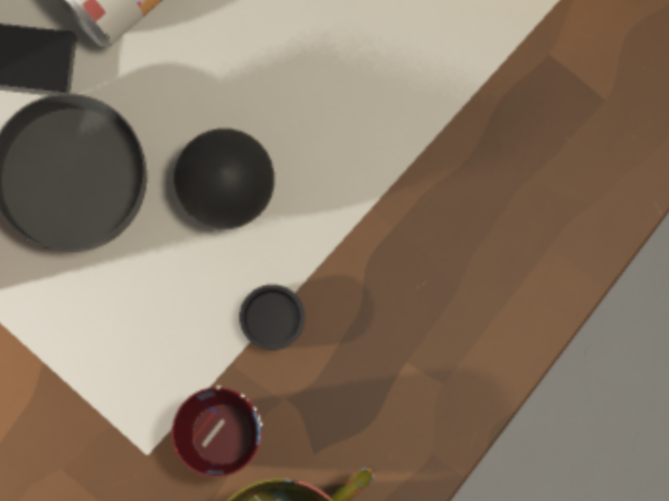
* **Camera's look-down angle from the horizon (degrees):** 82°
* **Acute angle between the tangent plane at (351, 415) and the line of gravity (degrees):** 90°
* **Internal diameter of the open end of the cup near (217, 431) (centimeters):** 5.6 centimeters
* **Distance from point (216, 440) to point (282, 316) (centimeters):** 9.4 centimeters
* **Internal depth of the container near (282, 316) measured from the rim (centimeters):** 1.5 centimeters
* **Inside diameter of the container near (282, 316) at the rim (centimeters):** 3.8 centimeters
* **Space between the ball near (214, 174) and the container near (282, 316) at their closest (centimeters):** 4.1 centimeters
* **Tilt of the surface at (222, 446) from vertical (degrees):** 90°
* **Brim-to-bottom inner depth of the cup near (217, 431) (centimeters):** 6.0 centimeters
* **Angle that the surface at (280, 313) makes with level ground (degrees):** 0°
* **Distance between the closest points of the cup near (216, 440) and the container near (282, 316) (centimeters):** 3.9 centimeters
